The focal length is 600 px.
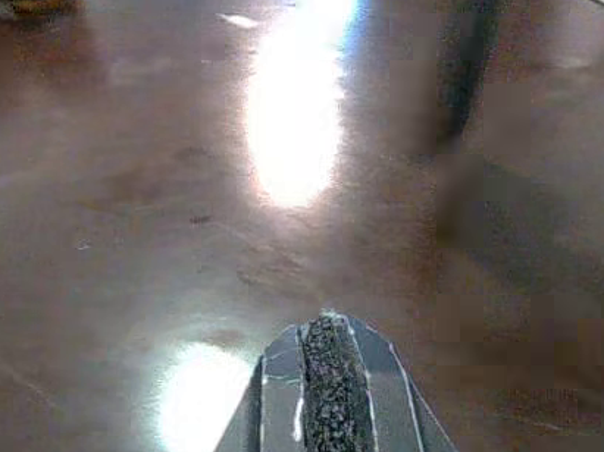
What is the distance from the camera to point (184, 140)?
1.065 ft

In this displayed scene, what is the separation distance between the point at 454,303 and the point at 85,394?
13.9 cm

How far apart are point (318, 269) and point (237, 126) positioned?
0.396 ft

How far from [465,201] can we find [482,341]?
0.082m

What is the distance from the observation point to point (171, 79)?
1.245 ft

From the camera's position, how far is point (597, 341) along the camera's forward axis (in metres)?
0.215

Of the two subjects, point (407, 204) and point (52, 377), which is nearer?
point (52, 377)

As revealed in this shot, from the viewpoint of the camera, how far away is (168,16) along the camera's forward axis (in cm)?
45.6

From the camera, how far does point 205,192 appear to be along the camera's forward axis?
288 millimetres

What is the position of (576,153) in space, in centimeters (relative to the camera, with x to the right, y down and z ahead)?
(13.2, -3.5, 30.6)

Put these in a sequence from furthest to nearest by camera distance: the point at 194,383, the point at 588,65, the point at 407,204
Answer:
the point at 588,65
the point at 407,204
the point at 194,383

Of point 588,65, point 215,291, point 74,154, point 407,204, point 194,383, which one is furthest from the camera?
point 588,65

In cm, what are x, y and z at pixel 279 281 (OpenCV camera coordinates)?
(-1.0, 2.3, 24.2)

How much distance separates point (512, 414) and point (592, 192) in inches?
5.22

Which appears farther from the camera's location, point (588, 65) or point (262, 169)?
point (588, 65)

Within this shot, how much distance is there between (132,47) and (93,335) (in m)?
0.261

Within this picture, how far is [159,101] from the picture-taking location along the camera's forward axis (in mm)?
359

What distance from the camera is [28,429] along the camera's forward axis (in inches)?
7.42

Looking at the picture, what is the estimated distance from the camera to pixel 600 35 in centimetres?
40.7

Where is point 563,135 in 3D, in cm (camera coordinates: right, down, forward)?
(13.1, -4.5, 31.9)

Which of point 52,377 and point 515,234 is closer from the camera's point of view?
point 52,377

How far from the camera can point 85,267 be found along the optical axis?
249 mm

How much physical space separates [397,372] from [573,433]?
129 mm
